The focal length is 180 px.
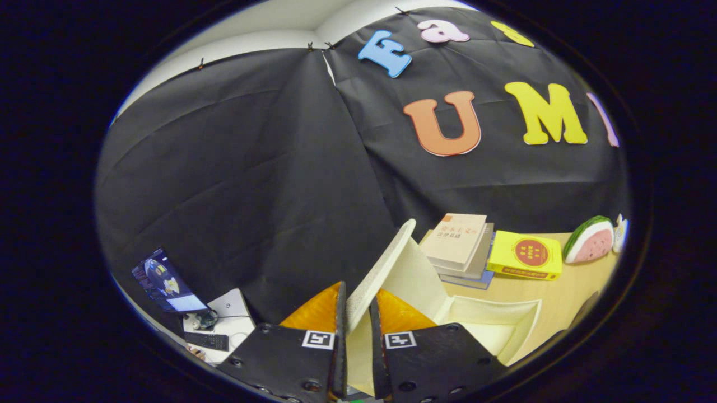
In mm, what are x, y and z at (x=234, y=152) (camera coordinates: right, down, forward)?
(-545, -250, 583)

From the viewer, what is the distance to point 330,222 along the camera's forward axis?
2.765 ft

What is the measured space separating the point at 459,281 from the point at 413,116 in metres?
0.778

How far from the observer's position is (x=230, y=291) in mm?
622

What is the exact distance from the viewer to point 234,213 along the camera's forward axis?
0.627m

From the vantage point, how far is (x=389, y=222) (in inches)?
39.37

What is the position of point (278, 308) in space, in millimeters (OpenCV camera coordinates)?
(-468, 655, 737)

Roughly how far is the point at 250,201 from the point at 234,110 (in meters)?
0.492

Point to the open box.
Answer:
[492, 324]

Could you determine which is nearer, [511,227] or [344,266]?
[511,227]

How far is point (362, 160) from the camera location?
0.890m

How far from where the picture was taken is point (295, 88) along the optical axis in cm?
66.7

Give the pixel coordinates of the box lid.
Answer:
(381, 271)

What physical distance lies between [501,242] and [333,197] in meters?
0.725

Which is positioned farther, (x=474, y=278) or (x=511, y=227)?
(x=511, y=227)

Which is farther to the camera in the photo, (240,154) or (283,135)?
(283,135)

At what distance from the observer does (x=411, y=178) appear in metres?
0.869

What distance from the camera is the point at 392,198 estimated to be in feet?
3.276

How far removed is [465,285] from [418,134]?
0.721 m

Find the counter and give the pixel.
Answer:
(566, 291)
